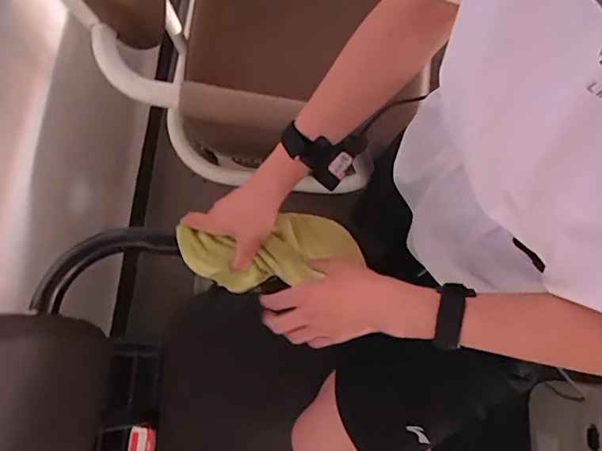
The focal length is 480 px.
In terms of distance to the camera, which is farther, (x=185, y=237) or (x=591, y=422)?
(x=591, y=422)

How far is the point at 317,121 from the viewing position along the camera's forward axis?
50.2 cm

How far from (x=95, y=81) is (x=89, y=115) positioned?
0.091 metres

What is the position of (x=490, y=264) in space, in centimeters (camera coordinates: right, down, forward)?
(20.6, 4.3, 51.9)

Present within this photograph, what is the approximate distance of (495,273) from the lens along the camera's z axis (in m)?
0.518

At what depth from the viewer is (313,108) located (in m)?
0.500

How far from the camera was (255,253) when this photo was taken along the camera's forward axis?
1.896 feet

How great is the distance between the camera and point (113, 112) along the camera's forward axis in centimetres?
121.8

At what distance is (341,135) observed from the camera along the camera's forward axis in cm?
52.1

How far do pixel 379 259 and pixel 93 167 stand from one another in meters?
0.862

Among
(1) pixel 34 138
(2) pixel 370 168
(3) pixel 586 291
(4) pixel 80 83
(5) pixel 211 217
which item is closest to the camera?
(3) pixel 586 291

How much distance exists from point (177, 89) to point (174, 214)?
0.800 meters

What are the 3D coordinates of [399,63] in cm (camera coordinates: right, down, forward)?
(9.8, -16.1, 47.5)

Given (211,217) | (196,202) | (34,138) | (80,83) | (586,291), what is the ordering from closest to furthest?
(586,291), (211,217), (34,138), (80,83), (196,202)

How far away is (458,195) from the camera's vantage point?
0.537 metres

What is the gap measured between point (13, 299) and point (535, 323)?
0.871 metres

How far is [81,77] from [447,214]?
36.29 inches

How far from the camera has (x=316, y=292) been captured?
0.522 metres

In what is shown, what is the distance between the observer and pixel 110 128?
1239 millimetres

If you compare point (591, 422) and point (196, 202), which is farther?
point (196, 202)

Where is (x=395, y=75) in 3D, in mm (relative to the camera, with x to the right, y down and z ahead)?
(96, -152, 482)

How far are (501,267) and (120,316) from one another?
118.4cm
